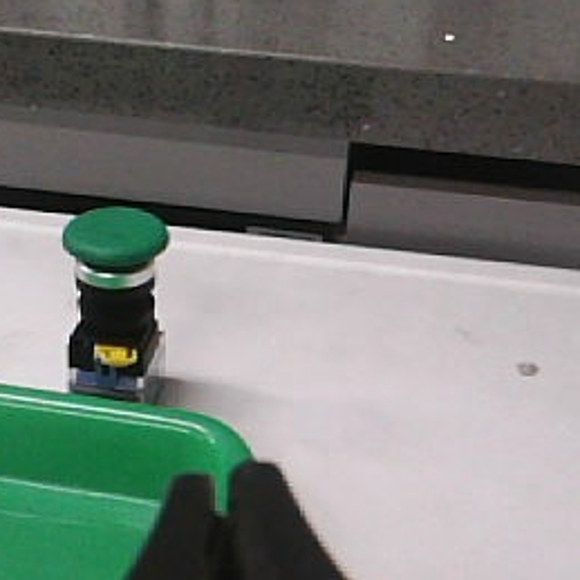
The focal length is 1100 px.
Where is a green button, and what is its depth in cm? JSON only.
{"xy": [115, 238], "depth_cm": 39.1}
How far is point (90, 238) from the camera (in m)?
0.390
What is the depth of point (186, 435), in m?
0.377
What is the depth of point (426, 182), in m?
0.540
